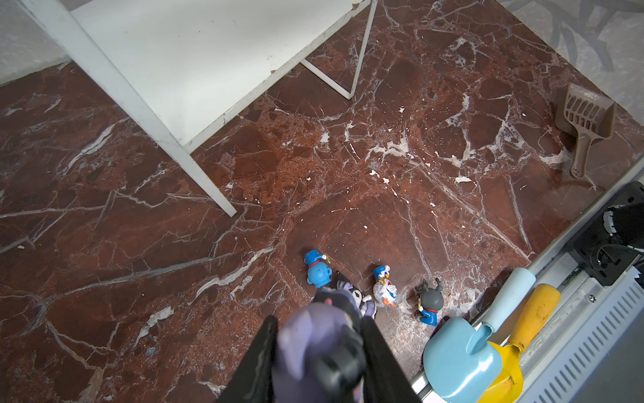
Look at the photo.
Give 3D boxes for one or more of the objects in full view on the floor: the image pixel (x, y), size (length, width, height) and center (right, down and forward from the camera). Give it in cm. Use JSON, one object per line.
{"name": "white duck figurine", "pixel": [384, 292], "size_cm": [4.6, 2.9, 3.2], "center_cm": [8.3, 10.5, 30.8]}
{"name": "gray toy figurine", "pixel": [430, 300], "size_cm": [5.1, 3.0, 2.7], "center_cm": [14.3, 12.5, 30.8]}

